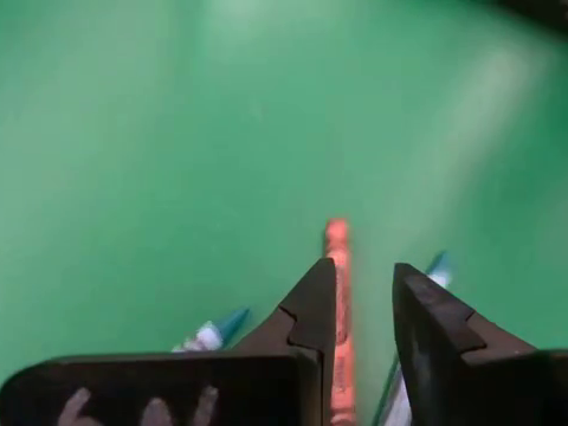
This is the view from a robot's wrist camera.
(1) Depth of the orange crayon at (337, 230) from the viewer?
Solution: around 15.6 cm
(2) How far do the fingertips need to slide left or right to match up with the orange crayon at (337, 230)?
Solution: 0.6 cm to the left
